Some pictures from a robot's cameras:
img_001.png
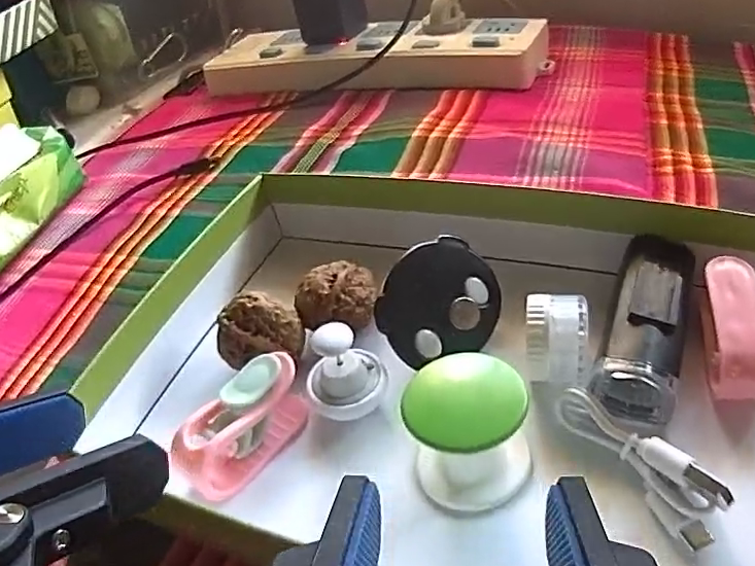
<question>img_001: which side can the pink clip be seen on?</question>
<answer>left</answer>
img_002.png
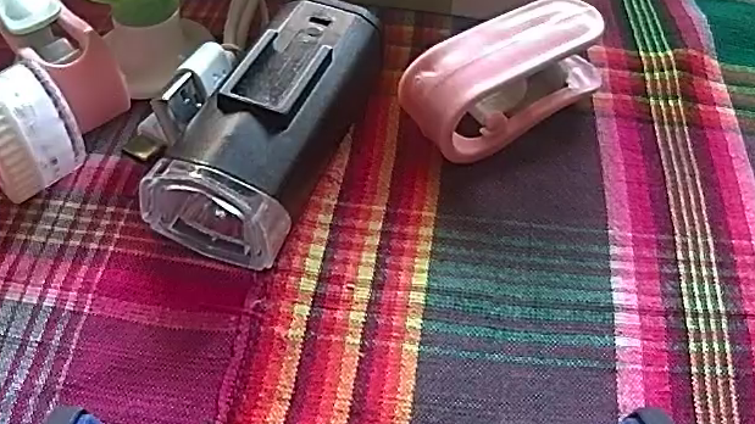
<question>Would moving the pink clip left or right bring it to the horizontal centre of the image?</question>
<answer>left</answer>
